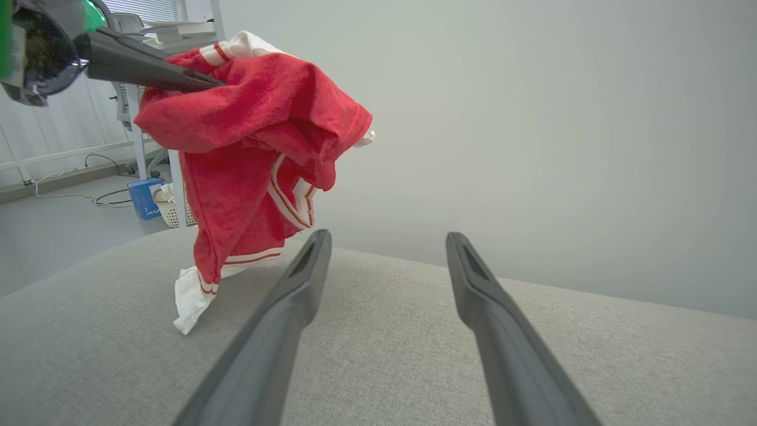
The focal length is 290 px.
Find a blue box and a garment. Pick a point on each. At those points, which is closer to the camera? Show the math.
Blue box: pixel (145, 198), depth ≈ 152.1 cm
Garment: pixel (248, 160), depth ≈ 24.1 cm
Compare the depths: 24.1 < 152.1
Closer to the camera: garment
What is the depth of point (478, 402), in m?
0.217
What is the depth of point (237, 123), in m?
0.197
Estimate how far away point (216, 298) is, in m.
0.343
